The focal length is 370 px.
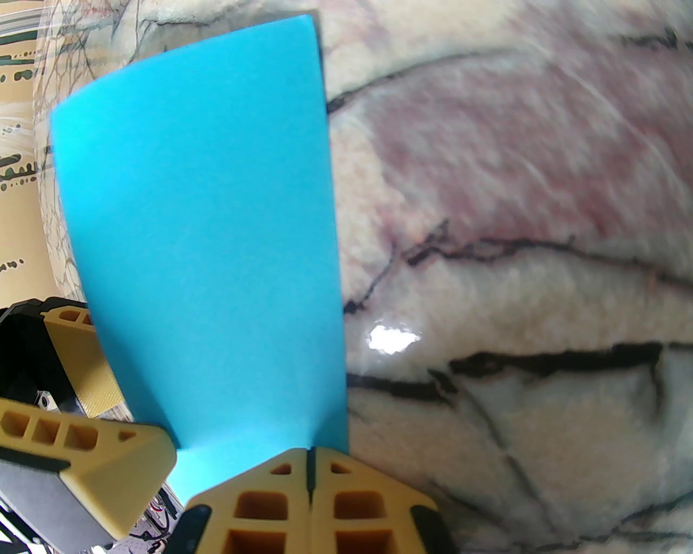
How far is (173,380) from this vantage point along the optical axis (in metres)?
0.090

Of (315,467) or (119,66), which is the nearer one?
(315,467)

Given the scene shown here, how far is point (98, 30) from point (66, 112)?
0.117 meters

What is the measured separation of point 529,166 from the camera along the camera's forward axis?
3.9cm

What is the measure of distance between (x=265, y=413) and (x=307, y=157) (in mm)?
61

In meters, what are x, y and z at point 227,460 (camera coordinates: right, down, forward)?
(-0.027, 0.056, 0.100)

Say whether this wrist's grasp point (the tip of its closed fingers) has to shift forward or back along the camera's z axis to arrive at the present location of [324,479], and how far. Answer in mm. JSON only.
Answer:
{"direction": "back", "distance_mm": 19}

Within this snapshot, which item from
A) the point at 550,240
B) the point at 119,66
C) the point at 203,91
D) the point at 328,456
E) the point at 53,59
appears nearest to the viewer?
the point at 550,240

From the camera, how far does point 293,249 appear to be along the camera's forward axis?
0.068 m

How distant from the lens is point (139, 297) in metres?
0.081

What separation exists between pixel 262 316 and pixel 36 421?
7.7 cm

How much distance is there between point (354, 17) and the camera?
47 mm

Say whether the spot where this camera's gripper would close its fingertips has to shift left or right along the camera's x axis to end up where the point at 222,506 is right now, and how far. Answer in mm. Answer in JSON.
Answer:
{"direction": "left", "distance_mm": 21}

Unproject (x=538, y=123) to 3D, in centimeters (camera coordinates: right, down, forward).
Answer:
(2.8, -2.0, 3.6)

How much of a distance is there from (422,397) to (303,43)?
0.219 ft

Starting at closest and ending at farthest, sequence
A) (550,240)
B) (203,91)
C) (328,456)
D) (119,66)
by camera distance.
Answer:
(550,240), (203,91), (328,456), (119,66)

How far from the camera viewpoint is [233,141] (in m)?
0.063

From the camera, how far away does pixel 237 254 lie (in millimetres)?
71

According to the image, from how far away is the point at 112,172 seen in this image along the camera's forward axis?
70 millimetres

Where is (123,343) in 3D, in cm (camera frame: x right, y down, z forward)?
(-5.2, 1.8, 8.9)

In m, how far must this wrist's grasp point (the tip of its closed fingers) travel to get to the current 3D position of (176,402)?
0.044

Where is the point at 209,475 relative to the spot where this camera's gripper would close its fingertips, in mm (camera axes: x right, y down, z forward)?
(-37, 17, 16)

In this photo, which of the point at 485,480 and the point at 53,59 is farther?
the point at 53,59

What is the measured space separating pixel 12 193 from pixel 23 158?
0.069 meters

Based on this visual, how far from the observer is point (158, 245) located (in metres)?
0.074

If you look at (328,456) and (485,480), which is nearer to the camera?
(485,480)

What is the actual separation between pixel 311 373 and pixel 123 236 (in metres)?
0.053
